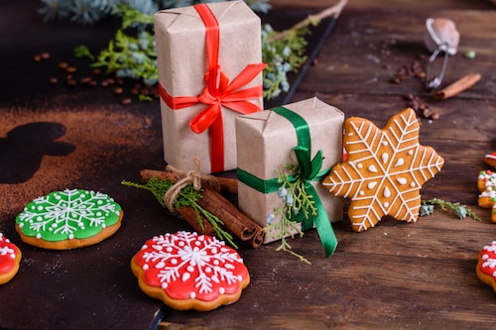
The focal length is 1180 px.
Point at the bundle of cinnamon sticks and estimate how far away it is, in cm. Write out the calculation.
Position in the image: (214, 208)
Edge pixels: (144, 169), (264, 238)
Apparent size = sqrt((264 - 144)**2 + (238 - 169)**2) = 138 px
Real size ~ 10.3 cm
Distance = focal length * real size / apparent size = 1180 * 10.3 / 138 = 88.1 cm
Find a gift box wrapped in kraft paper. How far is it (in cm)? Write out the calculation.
Position in the image: (207, 80)
Edge pixels: (199, 169), (215, 3)
Apparent size = sqrt((215 - 199)**2 + (169 - 3)**2) = 167 px
Real size ~ 13.3 cm
Distance = focal length * real size / apparent size = 1180 * 13.3 / 167 = 94.0 cm
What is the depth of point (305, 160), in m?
0.853
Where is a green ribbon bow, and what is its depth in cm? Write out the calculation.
Position in the image: (305, 174)
Edge pixels: (275, 107), (326, 256)
Apparent size = sqrt((326 - 275)**2 + (256 - 107)**2) = 157 px
Real size ~ 11.5 cm
Distance = focal length * real size / apparent size = 1180 * 11.5 / 157 = 86.4 cm
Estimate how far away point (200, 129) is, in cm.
93.7
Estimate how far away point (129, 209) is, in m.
0.916
